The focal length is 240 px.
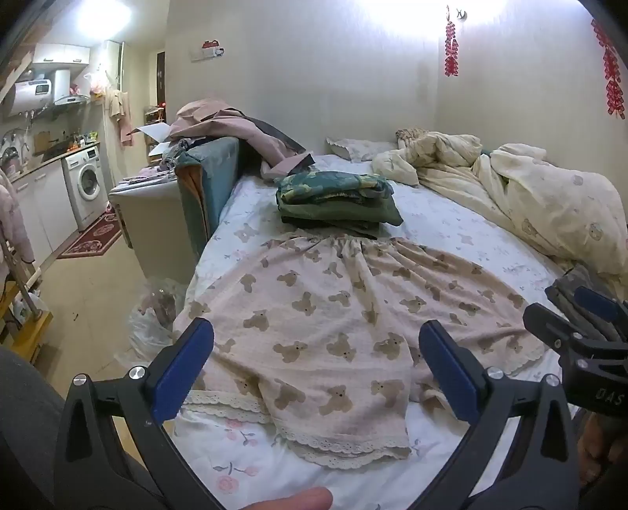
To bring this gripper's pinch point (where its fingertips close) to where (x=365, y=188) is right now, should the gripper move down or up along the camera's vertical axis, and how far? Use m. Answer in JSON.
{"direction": "up", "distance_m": 0.197}

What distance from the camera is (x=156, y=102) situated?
2.26 metres

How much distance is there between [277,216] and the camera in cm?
63.9

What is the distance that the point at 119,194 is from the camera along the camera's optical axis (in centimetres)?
59.6

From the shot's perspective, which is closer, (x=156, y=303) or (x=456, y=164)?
(x=156, y=303)

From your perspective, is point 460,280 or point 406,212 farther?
point 406,212

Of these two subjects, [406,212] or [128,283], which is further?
[128,283]

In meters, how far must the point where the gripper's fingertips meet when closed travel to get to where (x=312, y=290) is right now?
0.28

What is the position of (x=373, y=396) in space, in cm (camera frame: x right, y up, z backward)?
(6.5, -16.0, -23.6)

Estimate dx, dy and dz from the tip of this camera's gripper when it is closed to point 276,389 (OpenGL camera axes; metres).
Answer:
(-0.042, -0.111, -0.102)

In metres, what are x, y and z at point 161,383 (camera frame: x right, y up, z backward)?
(-0.053, -0.044, -0.062)

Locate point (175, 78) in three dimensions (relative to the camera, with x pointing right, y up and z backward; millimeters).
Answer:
(-932, 1172, -1077)

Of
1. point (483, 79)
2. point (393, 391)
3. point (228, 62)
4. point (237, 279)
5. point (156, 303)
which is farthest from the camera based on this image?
point (228, 62)

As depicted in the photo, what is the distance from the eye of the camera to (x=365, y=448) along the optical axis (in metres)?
0.19

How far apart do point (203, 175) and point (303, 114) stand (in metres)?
1.24

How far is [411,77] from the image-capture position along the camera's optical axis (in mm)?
1338

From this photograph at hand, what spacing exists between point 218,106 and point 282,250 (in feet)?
3.79

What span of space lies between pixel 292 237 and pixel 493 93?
1.46m

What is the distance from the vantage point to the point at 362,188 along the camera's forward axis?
562 millimetres

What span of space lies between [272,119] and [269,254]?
1.31 m

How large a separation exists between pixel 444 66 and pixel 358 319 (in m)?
1.72

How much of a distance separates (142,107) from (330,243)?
10.895ft

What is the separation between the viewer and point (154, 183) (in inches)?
22.81

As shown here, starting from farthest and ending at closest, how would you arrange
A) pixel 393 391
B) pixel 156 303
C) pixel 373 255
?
pixel 156 303
pixel 373 255
pixel 393 391

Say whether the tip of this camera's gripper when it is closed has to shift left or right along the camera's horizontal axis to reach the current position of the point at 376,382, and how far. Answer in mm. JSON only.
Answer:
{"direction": "right", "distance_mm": 73}

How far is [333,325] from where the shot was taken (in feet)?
1.13

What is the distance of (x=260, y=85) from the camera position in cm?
125.8
